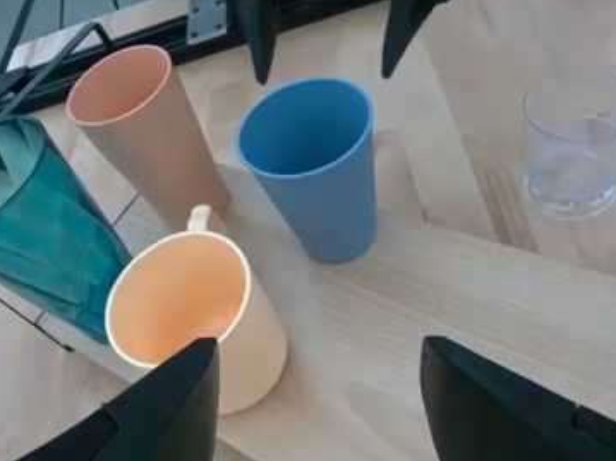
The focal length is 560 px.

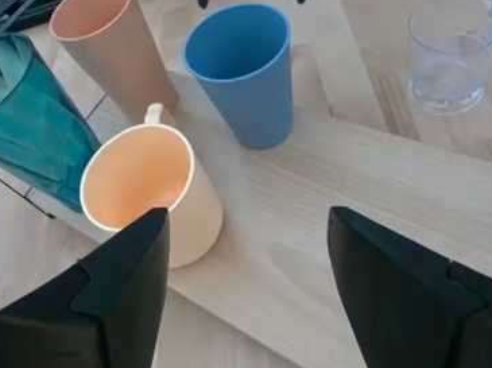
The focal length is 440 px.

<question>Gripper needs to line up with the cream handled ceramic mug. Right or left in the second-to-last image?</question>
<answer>Left.</answer>
